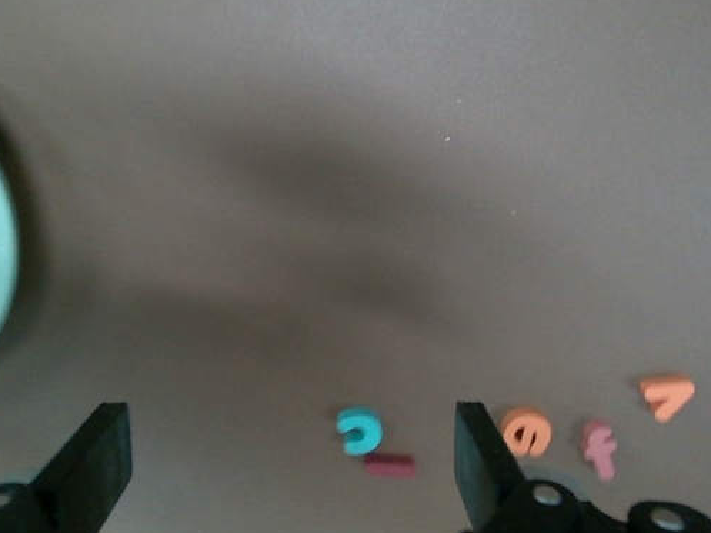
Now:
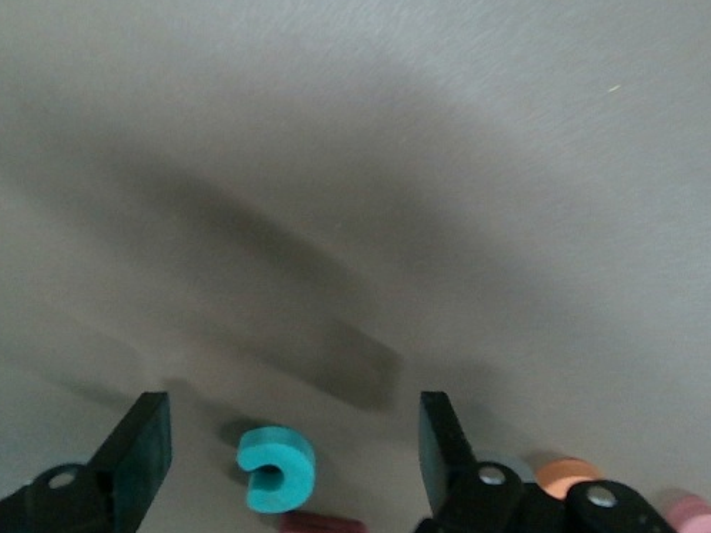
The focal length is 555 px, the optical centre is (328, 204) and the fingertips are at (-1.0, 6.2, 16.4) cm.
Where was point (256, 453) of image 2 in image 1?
[347, 422]
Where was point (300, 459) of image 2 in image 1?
[373, 423]
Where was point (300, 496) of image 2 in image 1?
[375, 442]
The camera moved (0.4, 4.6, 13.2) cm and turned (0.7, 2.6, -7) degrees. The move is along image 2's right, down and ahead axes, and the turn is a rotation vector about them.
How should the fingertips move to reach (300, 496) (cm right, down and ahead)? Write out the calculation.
Match in image 1: (375, 442)
Lens distortion: small
Corrected for the turn = (375, 442) rotated by (-0.7, -2.6, 7) degrees = (320, 452)
Disparity in y = 452 - 496 = -44 px
Pixels from centre = 452 - 204 = 248 px
Depth = (focal length · move down - pixels from centre · move ahead) / disparity = (555 · 4.6 - 248 · 13.2) / (-44) = (2553 - 3273.6) / (-44) = -720.6 / (-44) = 16.4 cm
Right of the camera = (x - centre x) · depth / focal length = (300 - 328) · 16.4 / 555 = -0.8 cm
Down from the camera = (y - centre y) · depth / focal length = (496 - 204) · 16.4 / 555 = 8.6 cm
Offset = (right, down, depth) - fingertips = (-0.8, 8.6, 16.4) - (-1.0, 6.2, 16.4) = (0.2, 2.4, 0.0) cm
Between the fingers? no
